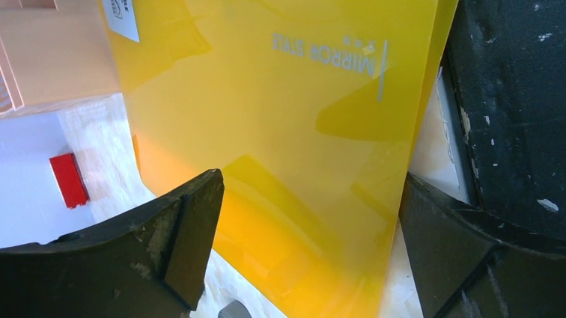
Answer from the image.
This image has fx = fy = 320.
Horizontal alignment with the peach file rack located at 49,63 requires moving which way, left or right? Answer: left
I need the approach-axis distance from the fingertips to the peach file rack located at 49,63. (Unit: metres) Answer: 0.156m
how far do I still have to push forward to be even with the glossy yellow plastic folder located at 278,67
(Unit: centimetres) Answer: 3.8cm
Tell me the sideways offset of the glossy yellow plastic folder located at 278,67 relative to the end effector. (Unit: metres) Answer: 0.013m left
